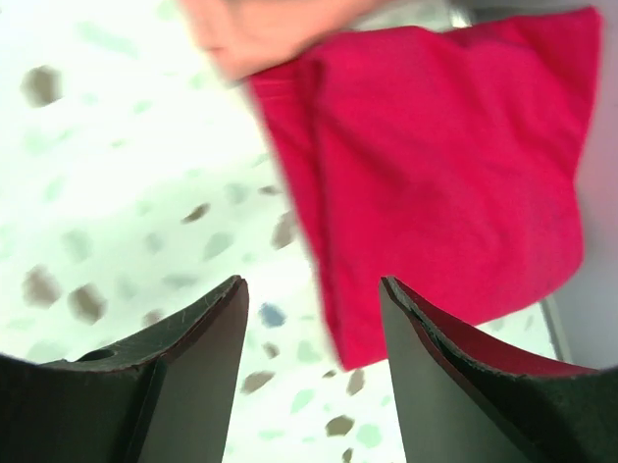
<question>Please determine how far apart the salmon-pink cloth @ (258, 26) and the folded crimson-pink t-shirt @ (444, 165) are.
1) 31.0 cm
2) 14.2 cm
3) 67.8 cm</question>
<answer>2</answer>
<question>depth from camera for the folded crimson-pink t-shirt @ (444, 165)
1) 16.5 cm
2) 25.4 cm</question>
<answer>2</answer>
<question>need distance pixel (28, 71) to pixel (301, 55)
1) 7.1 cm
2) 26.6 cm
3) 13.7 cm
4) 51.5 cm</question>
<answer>3</answer>
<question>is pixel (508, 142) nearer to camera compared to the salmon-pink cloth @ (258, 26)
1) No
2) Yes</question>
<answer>1</answer>
